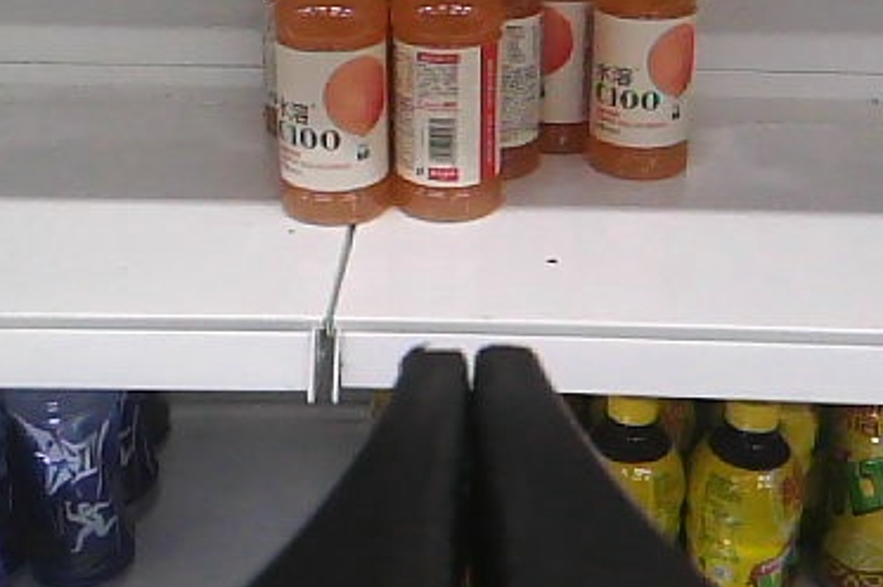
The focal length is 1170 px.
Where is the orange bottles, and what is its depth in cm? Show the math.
Location: (448, 46)
Edges: (394, 41), (498, 41)
Span in pixels = 498 - 394 = 104 px
Actual span ≈ 5.7 cm
Depth = focal length · actual span / span in pixels = 1170 · 5.7 / 104 = 64.1 cm
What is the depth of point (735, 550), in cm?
68.0
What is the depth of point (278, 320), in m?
0.572
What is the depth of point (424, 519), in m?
0.084
